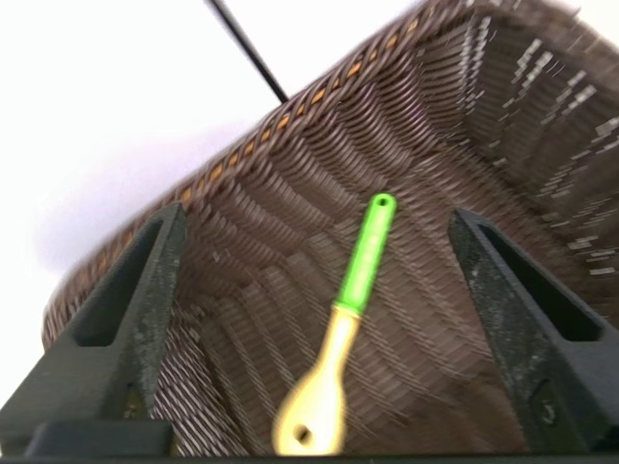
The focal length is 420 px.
[request] Which lies at a shorter distance from the camera: the surface at <493, 442> or the surface at <565, 279>?
[reply] Comparing the surface at <493, 442> and the surface at <565, 279>, the smaller distance from the camera belongs to the surface at <493, 442>.
[request] Of the surface at <509, 327> and the surface at <618, 191>, which has the smaller depth?
[reply] Between the surface at <509, 327> and the surface at <618, 191>, the one that comes first in depth is the surface at <509, 327>.
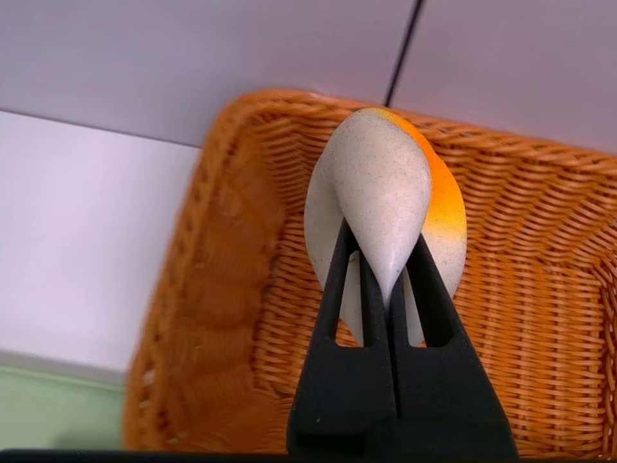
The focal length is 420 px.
[request] Which lies at a shorter distance from the camera: the surface at <155, 69> or the surface at <380, 210>?
[reply] Comparing the surface at <155, 69> and the surface at <380, 210>, the smaller distance from the camera belongs to the surface at <380, 210>.
[request] Of the surface at <213, 157> and the surface at <305, 274>, which has the smaller depth?
[reply] Between the surface at <213, 157> and the surface at <305, 274>, the one that comes first in depth is the surface at <213, 157>.
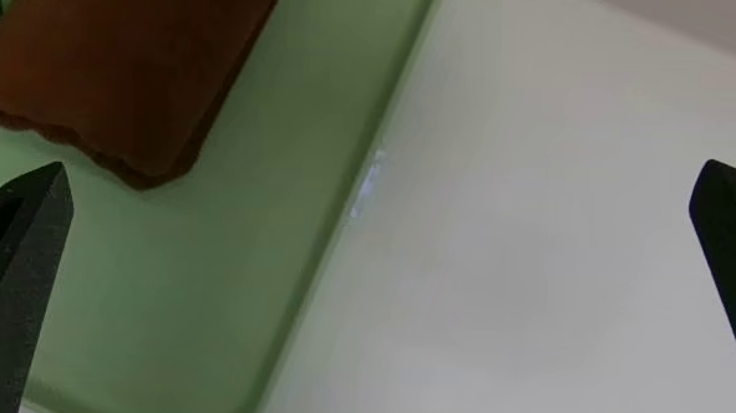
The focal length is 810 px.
[request] Of the surface at <194, 93> and the surface at <480, 156>, which has the smaller depth?
[reply] Between the surface at <194, 93> and the surface at <480, 156>, the one that comes first in depth is the surface at <194, 93>.
